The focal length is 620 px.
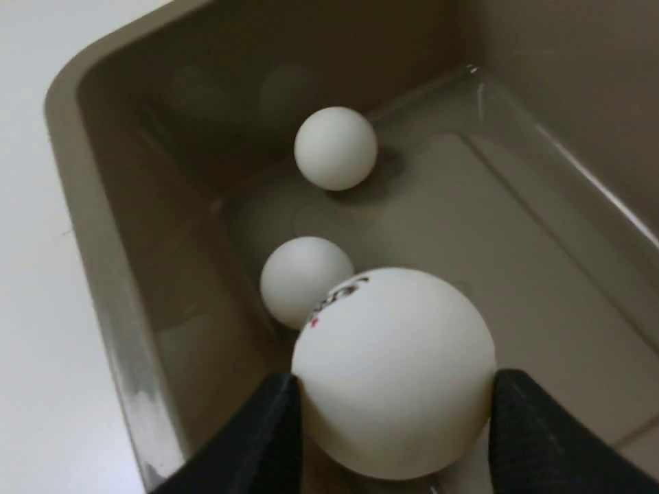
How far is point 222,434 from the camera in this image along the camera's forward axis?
0.307 feet

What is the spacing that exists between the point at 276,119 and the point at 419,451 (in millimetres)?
233

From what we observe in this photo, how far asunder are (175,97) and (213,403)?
15.4 centimetres

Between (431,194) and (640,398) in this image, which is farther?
(431,194)

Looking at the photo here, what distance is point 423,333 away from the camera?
11.1 cm

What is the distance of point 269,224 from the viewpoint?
1.057ft

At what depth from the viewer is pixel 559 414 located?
3.70 inches

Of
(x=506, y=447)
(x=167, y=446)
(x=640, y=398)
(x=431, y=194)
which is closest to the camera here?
(x=506, y=447)

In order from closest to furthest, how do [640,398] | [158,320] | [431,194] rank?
[158,320], [640,398], [431,194]

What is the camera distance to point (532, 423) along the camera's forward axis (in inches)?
3.58

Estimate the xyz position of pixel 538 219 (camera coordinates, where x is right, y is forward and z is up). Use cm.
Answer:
(10.0, 29.3, 1.3)

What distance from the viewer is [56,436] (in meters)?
0.29

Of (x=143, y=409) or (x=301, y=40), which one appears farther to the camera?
(x=301, y=40)

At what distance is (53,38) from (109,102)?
0.26 meters

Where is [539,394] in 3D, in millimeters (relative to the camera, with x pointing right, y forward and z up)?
(35, 101, -24)

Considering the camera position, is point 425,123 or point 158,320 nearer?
point 158,320

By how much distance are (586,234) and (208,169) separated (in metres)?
0.18

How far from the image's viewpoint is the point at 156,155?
29.0 cm

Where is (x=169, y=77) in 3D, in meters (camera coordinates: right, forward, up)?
(-0.069, 0.280, 0.074)

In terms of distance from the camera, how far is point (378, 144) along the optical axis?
0.34 meters

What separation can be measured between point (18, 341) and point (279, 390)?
0.26 m

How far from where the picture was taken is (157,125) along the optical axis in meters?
0.29
